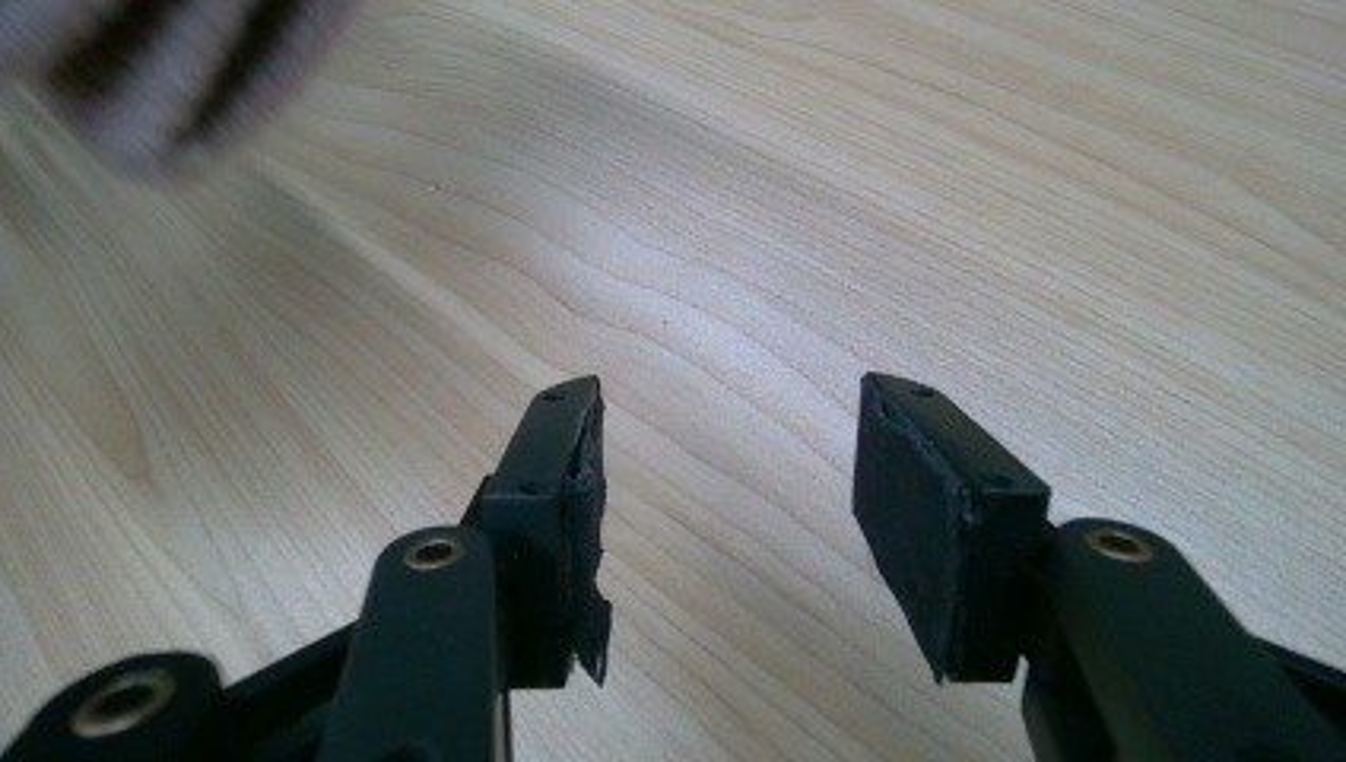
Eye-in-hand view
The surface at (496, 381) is zero centimetres above the work surface.
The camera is fifteen centimetres above the work surface.
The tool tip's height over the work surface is five centimetres.
